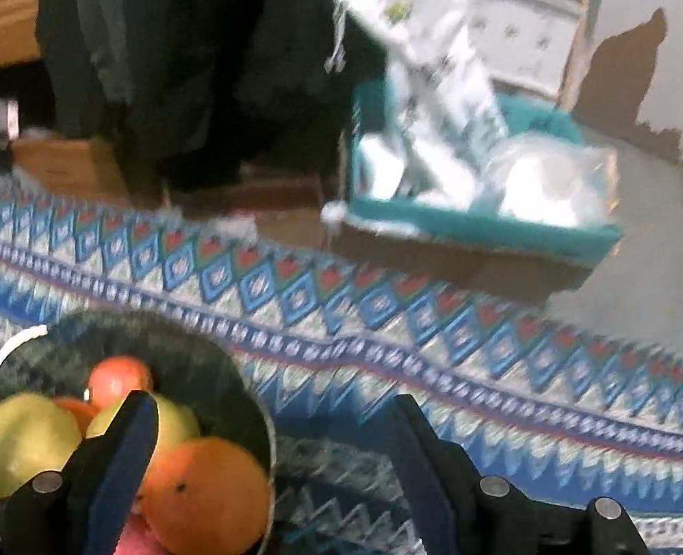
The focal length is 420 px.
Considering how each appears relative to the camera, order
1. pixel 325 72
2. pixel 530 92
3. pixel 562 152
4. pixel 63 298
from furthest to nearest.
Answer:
pixel 530 92 → pixel 325 72 → pixel 562 152 → pixel 63 298

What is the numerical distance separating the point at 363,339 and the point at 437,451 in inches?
7.79

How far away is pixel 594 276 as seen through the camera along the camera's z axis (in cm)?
89.1

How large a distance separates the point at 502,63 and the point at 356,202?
1.282 ft

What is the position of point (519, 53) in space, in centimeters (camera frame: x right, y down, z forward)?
(29.7, -35.1, 56.3)

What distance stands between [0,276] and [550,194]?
0.632 m

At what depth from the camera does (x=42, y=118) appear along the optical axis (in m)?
0.743

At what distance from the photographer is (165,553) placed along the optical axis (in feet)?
0.577

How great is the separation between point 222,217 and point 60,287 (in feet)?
1.288

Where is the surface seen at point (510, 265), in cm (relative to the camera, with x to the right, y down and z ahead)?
(20.9, -1.6, 49.0)

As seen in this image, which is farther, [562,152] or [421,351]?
[562,152]

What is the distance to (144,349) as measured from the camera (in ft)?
0.906

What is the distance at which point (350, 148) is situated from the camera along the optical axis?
49.6 centimetres

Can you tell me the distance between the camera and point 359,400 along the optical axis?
0.264 meters

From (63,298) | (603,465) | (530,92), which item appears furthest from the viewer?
(530,92)

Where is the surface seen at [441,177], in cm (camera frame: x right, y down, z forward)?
(12.1, -11.8, 48.4)

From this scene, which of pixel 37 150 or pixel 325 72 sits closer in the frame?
pixel 325 72

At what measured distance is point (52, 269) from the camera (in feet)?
1.100

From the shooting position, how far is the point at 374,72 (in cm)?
55.2

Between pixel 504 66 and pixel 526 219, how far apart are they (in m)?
0.301

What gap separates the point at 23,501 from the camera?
0.177 ft

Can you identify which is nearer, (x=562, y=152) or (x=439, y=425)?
(x=439, y=425)

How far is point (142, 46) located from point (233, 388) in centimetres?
41.2
